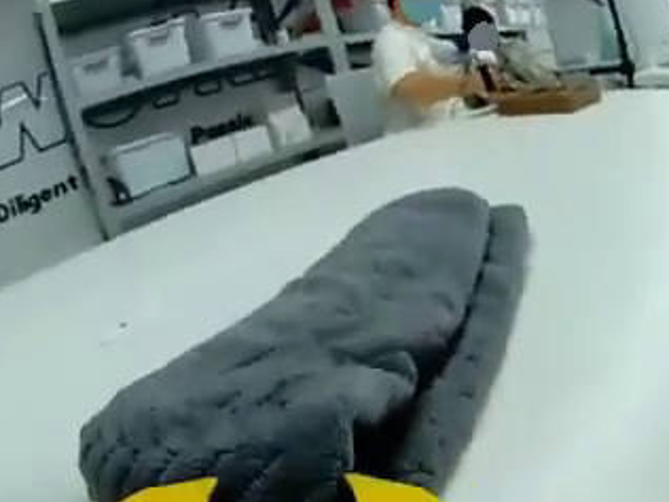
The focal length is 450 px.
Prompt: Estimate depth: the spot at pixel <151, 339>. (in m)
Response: Around 0.375 meters

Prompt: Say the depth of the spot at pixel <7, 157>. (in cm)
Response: Around 199.1 centimeters

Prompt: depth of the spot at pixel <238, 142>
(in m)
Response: Around 2.446 meters

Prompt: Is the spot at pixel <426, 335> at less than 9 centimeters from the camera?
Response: No

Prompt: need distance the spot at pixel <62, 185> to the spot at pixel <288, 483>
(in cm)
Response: Around 261.2 centimeters

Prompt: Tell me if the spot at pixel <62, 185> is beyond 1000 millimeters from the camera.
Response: Yes

